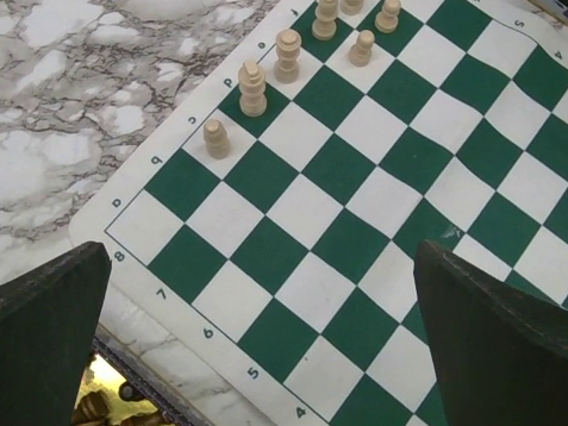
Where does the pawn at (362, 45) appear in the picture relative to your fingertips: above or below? The pawn at (362, 45) appears above the fingertips in the picture.
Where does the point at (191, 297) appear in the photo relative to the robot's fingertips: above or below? The point at (191, 297) appears below the robot's fingertips in the photo.
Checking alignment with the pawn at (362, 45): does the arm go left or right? Right, no doubt.
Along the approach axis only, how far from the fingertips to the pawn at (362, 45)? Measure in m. It's 0.216 meters.
